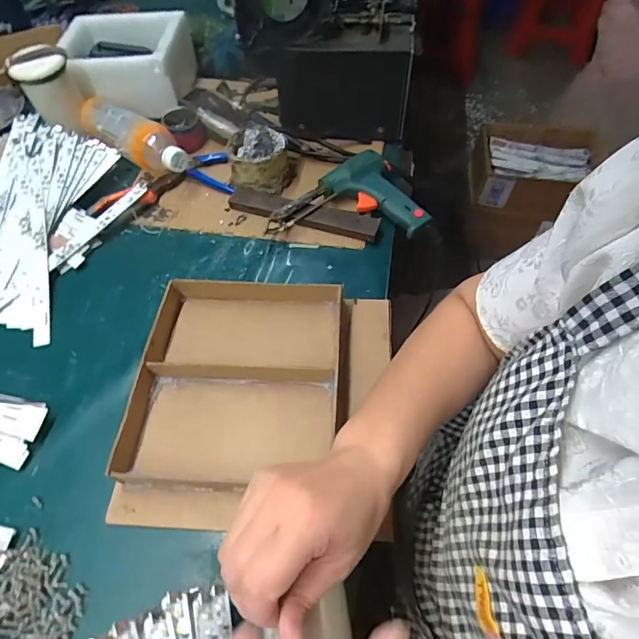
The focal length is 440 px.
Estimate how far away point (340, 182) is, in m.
0.562
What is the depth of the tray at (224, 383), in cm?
46.5
